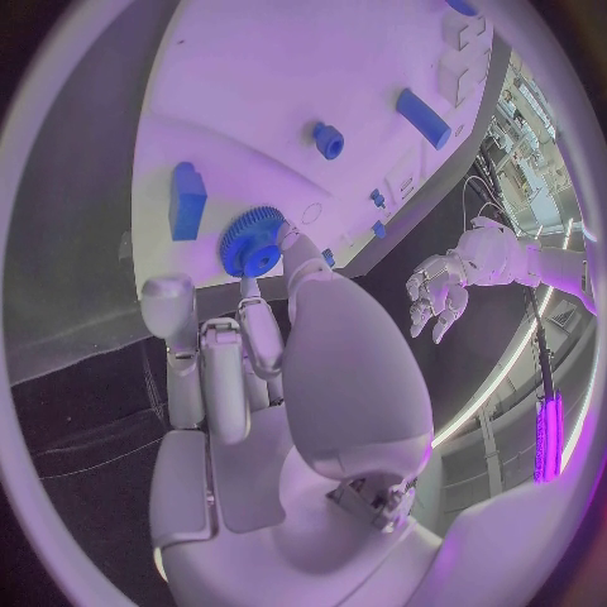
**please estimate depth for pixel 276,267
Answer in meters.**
Depth: 0.204 m.

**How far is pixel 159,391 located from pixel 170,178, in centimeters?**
I'd say 66.5 cm.

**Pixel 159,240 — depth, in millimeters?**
Pixel 159,240 sits about 84 mm away.

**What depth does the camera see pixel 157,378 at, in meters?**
I'd estimate 0.469 m.

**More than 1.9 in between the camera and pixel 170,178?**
yes

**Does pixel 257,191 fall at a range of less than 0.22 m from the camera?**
yes

